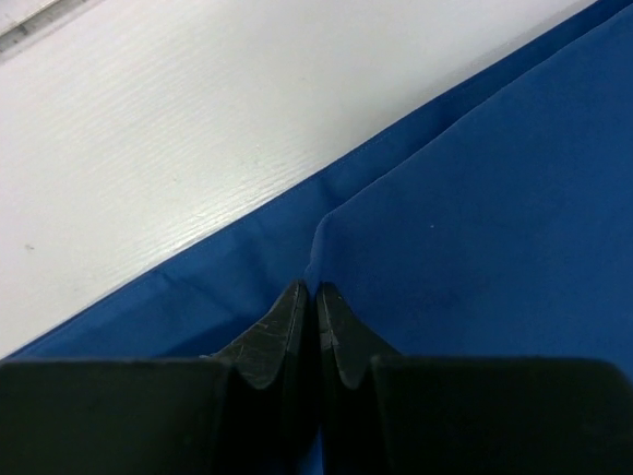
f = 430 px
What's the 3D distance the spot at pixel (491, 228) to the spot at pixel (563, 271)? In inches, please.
The spot at pixel (563, 271) lies at a distance from the spot at pixel (491, 228) of about 1.6 in.

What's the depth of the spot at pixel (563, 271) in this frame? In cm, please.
The z-distance from the camera to the spot at pixel (563, 271) is 20.7 cm.

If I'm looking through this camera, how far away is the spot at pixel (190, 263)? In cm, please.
The spot at pixel (190, 263) sits 21.9 cm from the camera.

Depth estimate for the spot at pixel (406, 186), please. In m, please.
The depth of the spot at pixel (406, 186) is 0.206 m.

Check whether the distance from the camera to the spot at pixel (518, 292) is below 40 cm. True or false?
True.

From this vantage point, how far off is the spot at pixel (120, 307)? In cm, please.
Looking through the camera, the spot at pixel (120, 307) is about 22.4 cm away.

